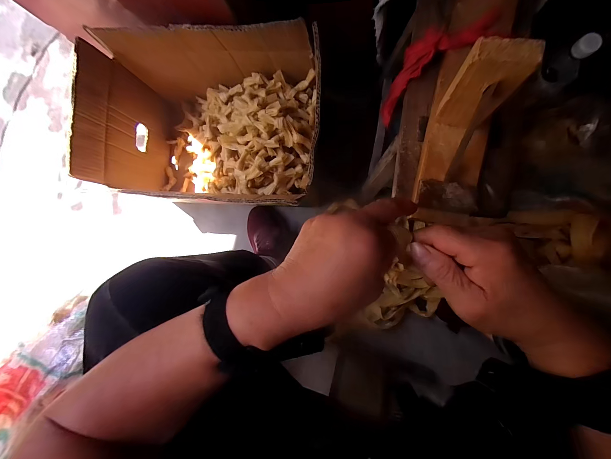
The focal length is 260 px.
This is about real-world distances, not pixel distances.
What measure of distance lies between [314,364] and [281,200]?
50.5 centimetres

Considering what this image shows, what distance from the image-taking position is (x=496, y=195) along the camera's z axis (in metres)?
0.294

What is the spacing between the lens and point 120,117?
582 millimetres

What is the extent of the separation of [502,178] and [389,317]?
0.430 m

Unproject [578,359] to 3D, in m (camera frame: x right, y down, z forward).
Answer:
(0.182, 0.086, 0.174)

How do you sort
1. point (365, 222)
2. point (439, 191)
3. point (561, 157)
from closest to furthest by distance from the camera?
point (365, 222) → point (439, 191) → point (561, 157)

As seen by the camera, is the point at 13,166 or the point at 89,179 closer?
the point at 89,179

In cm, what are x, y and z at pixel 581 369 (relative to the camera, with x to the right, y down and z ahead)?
(18.3, 9.3, 17.3)

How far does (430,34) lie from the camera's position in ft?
0.955

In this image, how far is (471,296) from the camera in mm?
182

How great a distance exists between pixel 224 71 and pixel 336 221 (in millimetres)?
552

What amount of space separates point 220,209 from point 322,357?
0.489 meters

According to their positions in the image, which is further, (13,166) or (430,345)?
(13,166)

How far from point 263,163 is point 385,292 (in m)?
0.403

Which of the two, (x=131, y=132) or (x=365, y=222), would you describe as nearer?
(x=365, y=222)

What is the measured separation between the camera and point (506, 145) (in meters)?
0.296

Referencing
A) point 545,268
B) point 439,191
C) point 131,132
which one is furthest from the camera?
point 131,132

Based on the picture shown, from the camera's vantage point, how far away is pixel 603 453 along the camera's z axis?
18.0cm

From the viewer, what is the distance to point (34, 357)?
1.183 feet

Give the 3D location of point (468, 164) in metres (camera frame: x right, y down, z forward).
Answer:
(0.177, -0.071, 0.284)

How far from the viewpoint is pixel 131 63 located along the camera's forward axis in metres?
0.567

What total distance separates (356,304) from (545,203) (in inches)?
17.93

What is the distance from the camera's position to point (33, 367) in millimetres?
363
